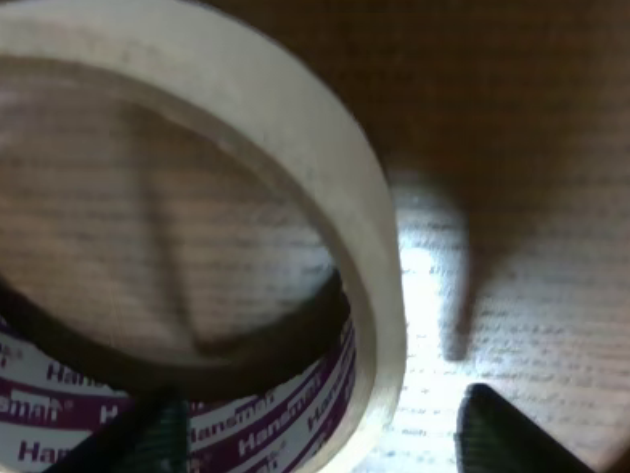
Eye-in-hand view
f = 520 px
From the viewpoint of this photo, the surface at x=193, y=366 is 0.109 metres away.
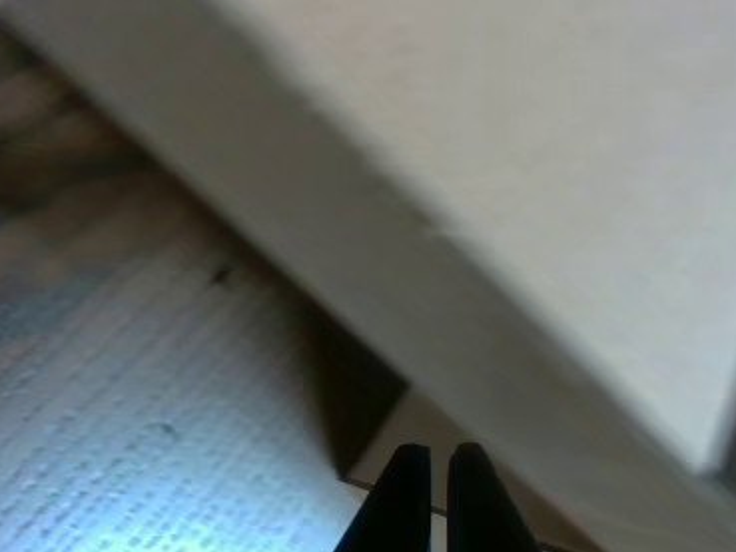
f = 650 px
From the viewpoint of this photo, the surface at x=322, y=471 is 0.184 metres away.
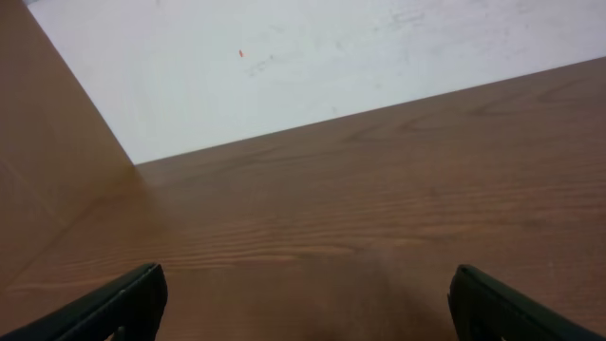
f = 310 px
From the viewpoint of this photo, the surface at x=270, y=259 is 0.346 metres away.
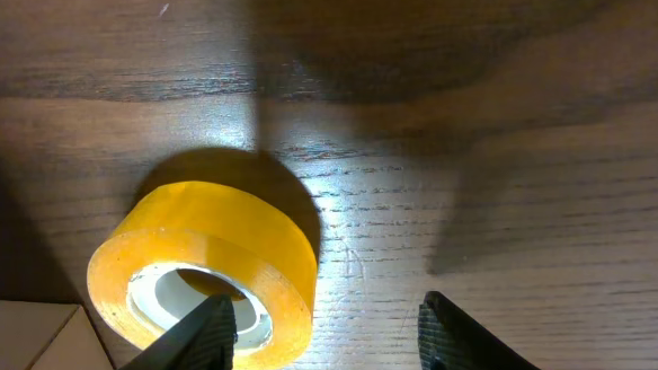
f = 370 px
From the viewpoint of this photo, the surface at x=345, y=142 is 0.085 metres away.
